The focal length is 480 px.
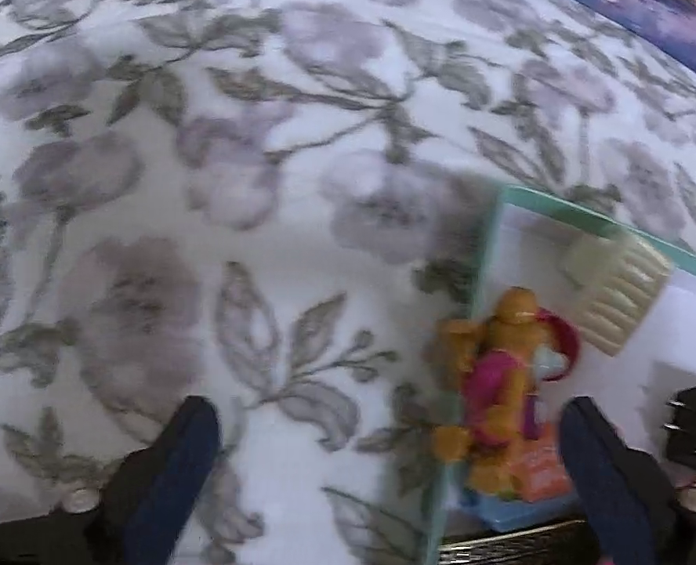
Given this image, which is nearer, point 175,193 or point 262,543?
point 262,543

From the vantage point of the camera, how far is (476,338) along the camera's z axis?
16.0 cm

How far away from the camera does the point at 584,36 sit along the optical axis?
0.971ft

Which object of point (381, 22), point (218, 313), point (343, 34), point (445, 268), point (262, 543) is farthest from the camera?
point (381, 22)

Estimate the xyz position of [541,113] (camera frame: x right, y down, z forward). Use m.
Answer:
(0.114, -0.101, 0.257)

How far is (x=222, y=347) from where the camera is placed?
0.19 m

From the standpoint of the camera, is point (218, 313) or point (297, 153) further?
point (297, 153)

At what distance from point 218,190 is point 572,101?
21.8 centimetres

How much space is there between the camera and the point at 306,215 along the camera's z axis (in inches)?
8.37

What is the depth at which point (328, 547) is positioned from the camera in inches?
6.65

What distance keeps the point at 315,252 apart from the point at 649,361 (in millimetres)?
179

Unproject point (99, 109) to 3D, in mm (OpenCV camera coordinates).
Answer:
(-130, -88, 215)

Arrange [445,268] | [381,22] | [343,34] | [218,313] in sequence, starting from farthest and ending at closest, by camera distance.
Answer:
[381,22], [343,34], [445,268], [218,313]

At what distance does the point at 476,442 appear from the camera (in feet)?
0.52

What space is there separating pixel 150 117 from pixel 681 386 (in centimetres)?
31.3

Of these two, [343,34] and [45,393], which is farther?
[343,34]

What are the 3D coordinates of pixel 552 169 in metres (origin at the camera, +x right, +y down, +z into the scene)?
(0.113, -0.063, 0.245)

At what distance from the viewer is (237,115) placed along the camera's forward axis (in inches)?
8.77

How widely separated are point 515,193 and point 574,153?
8.5 cm

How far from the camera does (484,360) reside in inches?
6.25

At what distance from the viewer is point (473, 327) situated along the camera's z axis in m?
0.16

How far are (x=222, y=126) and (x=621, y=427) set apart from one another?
0.24m

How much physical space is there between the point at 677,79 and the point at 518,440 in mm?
345
